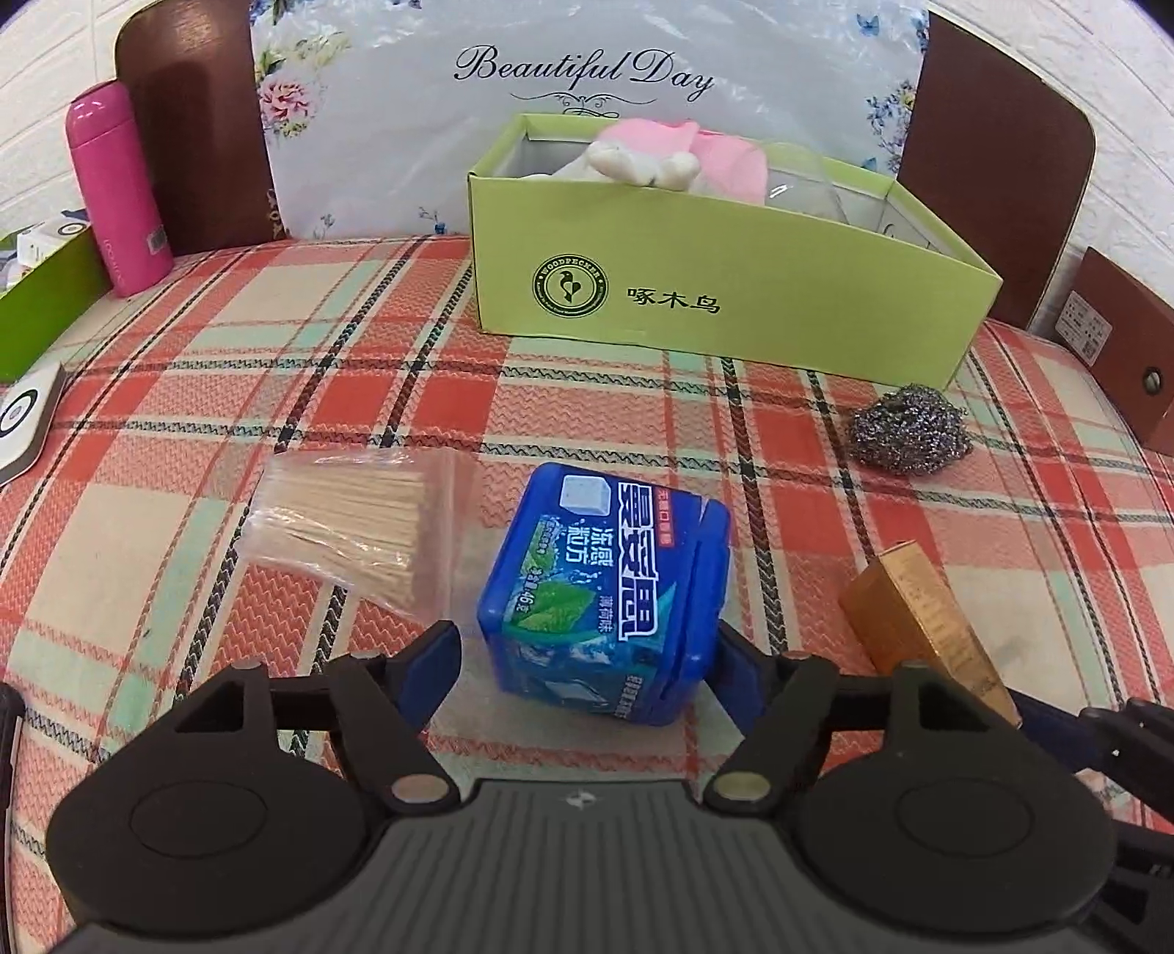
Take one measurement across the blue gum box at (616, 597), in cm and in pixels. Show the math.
True size ~ 5.4 cm
Opposite edges: (491, 568), (717, 621)
Size in the image = sqrt((717 - 491)**2 + (621 - 568)**2) = 232 px
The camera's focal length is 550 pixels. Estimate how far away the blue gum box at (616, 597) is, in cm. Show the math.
Distance = focal length * true size / size in the image = 550 * 5.4 / 232 = 12.8 cm
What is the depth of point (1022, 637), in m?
0.180
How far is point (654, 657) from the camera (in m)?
0.115
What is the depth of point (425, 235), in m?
0.370
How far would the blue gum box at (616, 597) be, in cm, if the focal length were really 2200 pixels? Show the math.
Distance = focal length * true size / size in the image = 2200 * 5.4 / 232 = 51.2 cm
